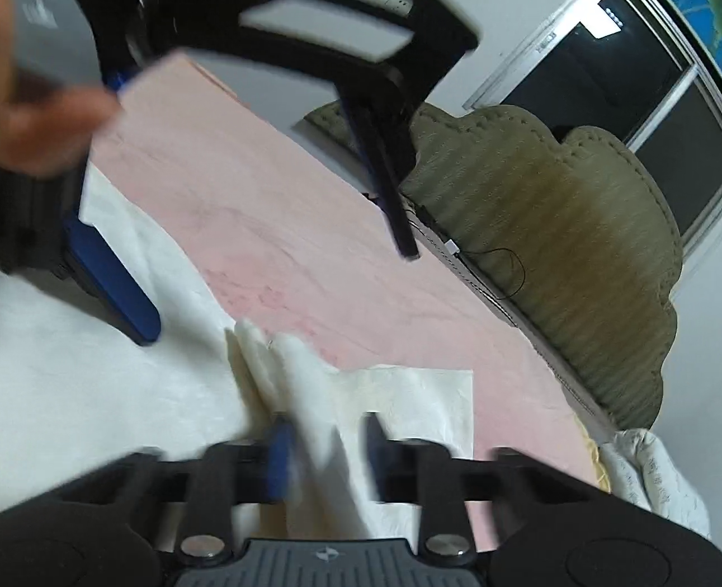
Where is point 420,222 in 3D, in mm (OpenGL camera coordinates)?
(172, 206, -1185)

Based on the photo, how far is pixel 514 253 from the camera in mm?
1415

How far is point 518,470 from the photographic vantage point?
0.261 ft

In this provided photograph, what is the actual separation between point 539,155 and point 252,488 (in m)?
1.449

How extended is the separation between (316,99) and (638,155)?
1.221 metres

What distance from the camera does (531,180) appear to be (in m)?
1.310

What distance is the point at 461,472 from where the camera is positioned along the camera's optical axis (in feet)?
0.280

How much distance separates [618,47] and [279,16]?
1287mm

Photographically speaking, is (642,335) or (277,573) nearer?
(277,573)

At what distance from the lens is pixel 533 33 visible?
120.3 cm

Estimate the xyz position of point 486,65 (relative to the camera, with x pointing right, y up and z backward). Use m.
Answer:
(0.446, 0.804, -1.254)

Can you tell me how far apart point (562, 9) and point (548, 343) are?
1.312 m

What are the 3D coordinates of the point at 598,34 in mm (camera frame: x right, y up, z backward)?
(921, 1017, -1180)

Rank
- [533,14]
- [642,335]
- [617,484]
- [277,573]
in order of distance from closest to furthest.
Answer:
[277,573], [617,484], [533,14], [642,335]

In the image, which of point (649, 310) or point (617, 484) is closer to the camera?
point (617, 484)

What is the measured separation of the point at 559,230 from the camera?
1362 millimetres

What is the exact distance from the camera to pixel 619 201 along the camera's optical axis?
1.291 metres

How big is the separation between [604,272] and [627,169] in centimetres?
40.5

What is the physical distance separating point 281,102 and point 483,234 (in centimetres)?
83.8

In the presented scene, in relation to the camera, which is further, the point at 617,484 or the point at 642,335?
the point at 642,335

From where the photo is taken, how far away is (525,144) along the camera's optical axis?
4.177ft

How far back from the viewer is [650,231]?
4.293ft

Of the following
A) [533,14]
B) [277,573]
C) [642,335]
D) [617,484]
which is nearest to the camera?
[277,573]
